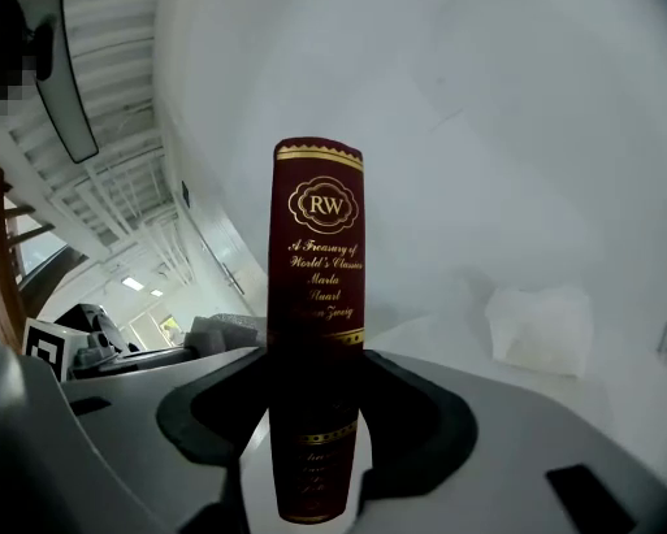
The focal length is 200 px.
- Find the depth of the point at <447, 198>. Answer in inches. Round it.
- Around 12 inches.
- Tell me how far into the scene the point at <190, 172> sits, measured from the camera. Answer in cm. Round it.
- Around 98 centimeters.
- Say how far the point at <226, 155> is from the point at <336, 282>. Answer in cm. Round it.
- Around 80 centimeters.
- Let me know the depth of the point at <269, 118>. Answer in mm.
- Around 409 millimeters.
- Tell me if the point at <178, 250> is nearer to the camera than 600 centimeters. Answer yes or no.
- Yes.
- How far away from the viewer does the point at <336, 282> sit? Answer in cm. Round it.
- Around 8 centimeters.
